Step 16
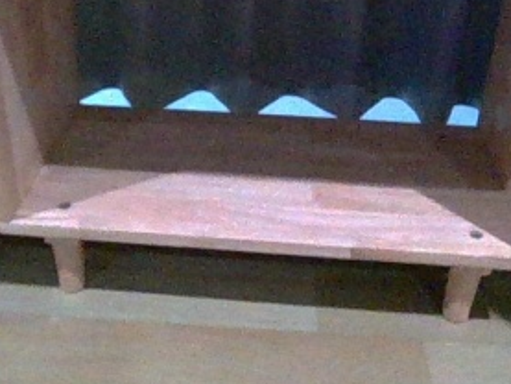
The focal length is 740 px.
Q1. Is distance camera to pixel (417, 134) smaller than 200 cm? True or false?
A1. true

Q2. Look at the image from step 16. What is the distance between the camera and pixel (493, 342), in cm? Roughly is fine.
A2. 83

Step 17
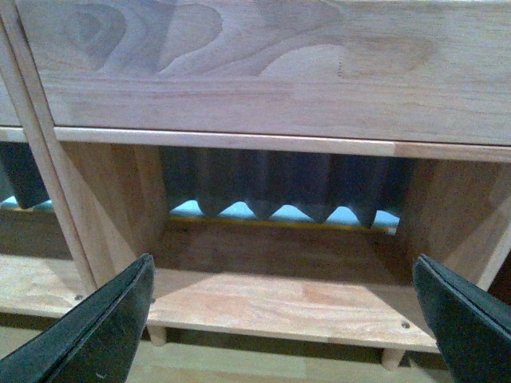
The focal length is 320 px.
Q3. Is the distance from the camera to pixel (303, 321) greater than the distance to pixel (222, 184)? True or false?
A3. false

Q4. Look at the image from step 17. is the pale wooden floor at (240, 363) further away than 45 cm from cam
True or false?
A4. true

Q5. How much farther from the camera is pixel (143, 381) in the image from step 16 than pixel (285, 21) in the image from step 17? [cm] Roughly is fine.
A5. 49

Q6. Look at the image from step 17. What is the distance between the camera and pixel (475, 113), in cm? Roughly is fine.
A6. 32

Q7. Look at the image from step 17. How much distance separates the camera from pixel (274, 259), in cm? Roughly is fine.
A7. 72

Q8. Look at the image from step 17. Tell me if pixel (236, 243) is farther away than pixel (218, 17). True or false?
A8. true

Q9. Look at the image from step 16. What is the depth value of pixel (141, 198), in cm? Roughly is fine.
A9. 89

